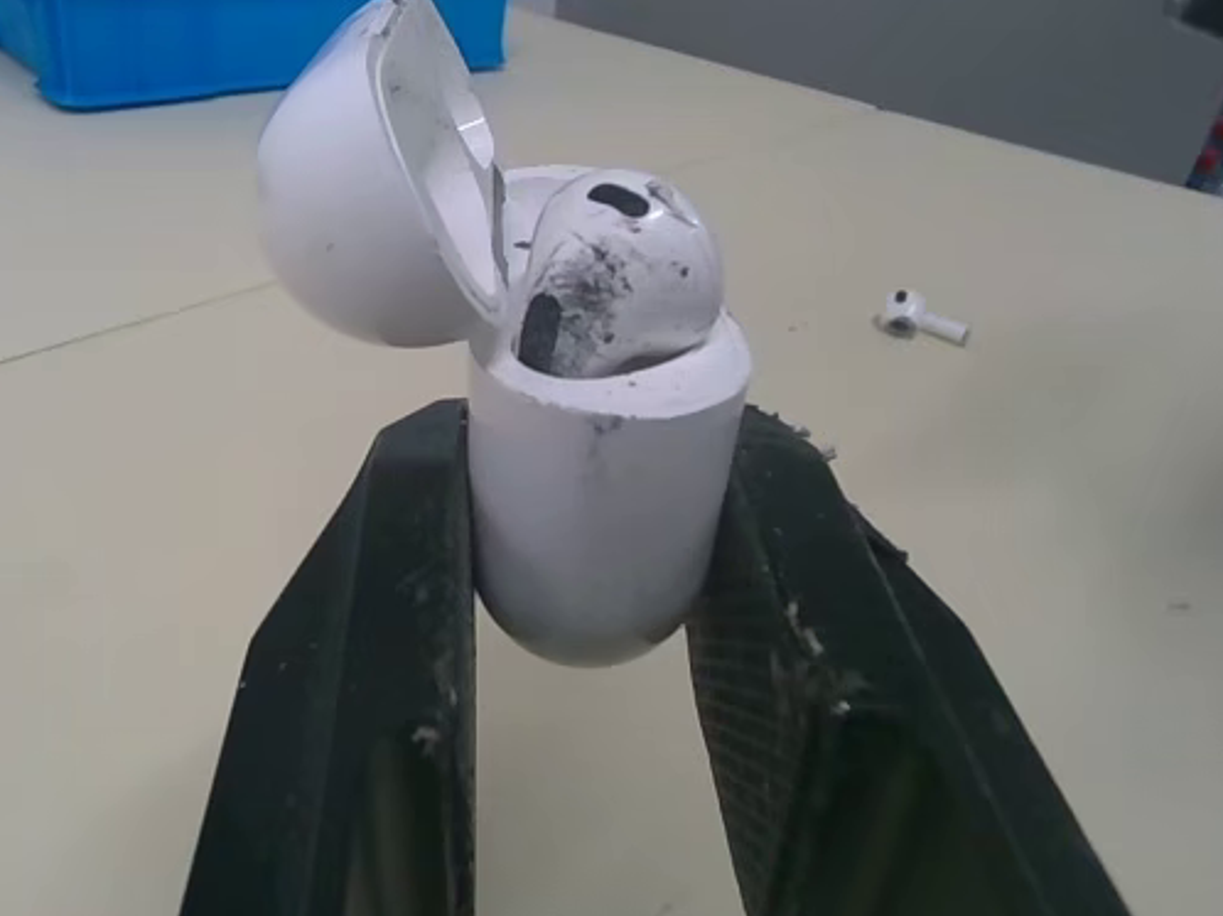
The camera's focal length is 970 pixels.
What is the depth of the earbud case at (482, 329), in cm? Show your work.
Actual size: about 4.6 cm
Edge pixels: (275, 108), (705, 566)
Apparent size = sqrt((705 - 275)^2 + (566 - 108)^2) = 628 px
Depth = focal length * actual size / apparent size = 970 * 4.6 / 628 = 7.1 cm
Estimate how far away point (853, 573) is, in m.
0.064
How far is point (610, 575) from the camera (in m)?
0.070
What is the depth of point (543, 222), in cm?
6.8
